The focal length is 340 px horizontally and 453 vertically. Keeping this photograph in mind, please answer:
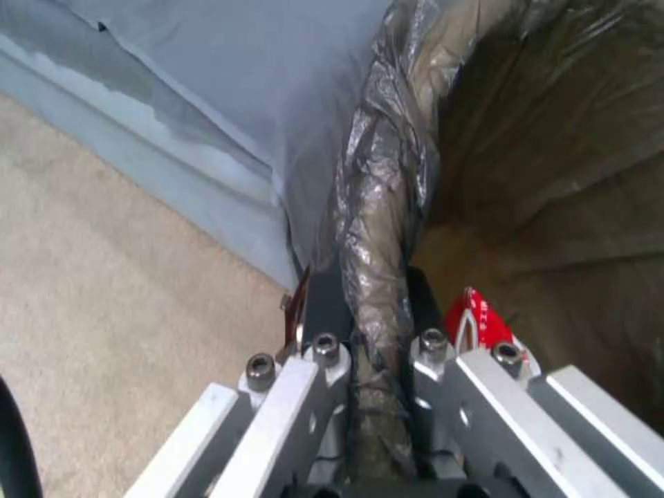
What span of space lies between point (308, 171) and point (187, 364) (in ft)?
1.069

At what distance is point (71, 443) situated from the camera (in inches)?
19.07

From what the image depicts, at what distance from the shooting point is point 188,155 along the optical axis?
482mm

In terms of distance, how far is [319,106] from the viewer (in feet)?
1.263

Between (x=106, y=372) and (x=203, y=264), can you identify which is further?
(x=203, y=264)

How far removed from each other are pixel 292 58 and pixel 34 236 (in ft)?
2.170

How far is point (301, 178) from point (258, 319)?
0.253m

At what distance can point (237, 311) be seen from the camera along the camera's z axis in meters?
0.578

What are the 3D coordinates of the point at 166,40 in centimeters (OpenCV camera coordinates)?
(-21.8, -21.2, 44.6)

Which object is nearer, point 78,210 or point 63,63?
point 63,63

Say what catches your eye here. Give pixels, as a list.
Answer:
- wrinkled dark-brown bag (377,207)

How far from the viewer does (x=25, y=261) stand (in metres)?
0.668

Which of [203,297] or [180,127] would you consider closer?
[180,127]

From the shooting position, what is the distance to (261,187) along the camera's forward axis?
40.0 centimetres

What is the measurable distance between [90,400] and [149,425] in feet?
0.357

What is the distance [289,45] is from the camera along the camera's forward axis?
424mm

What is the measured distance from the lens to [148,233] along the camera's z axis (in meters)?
0.685

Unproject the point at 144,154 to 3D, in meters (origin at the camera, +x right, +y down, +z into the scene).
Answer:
(-0.344, -0.137, 0.625)
